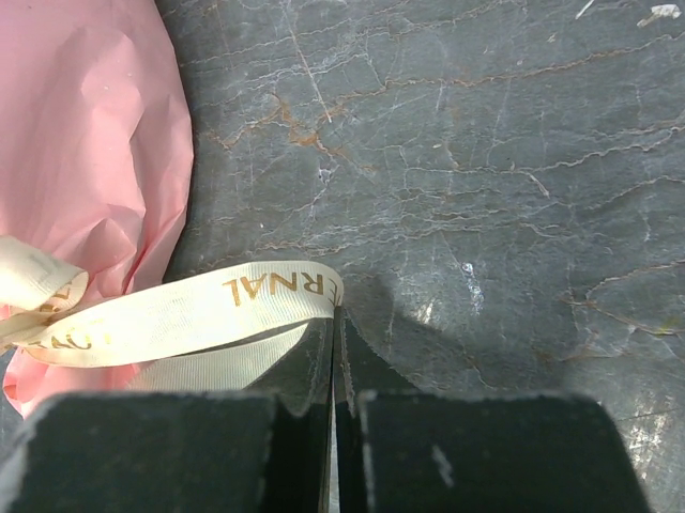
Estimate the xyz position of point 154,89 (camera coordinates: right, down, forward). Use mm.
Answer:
(-89, -81, 198)

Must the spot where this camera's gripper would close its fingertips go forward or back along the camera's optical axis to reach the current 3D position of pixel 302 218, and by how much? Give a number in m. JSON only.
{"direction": "forward", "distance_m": 0.037}

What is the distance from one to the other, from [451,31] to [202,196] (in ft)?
0.46

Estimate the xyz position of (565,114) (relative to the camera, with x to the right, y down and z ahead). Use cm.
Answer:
(7.7, -4.9, 14.2)

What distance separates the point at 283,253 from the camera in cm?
18.8

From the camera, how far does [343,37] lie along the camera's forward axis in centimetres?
19.1

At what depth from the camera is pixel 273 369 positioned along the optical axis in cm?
9.1

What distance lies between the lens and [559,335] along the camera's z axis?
0.435 ft

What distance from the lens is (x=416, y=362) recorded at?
15.3cm

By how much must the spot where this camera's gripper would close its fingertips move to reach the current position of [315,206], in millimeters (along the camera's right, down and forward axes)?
(-9, -43, 35)

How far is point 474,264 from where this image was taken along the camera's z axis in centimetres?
14.8

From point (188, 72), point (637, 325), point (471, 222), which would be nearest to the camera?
point (637, 325)

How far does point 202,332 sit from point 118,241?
0.249 ft

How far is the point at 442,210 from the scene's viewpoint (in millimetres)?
157

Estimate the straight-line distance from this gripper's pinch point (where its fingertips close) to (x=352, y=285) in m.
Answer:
0.02

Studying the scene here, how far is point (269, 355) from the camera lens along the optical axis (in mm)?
173

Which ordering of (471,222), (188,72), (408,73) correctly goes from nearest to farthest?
(471,222)
(408,73)
(188,72)

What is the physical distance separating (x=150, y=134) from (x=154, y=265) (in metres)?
0.06

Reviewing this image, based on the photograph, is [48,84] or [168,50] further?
[168,50]

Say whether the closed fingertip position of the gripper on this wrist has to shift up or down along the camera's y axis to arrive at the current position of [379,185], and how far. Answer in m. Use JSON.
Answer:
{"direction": "up", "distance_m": 0.050}

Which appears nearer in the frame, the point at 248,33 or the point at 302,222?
the point at 302,222

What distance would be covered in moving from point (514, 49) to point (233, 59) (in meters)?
0.14

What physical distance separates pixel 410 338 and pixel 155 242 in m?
0.13

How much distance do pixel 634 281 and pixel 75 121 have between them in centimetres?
21.9

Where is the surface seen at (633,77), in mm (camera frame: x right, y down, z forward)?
(95, -58, 134)

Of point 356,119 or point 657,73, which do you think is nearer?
point 657,73

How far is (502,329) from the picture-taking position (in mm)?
141
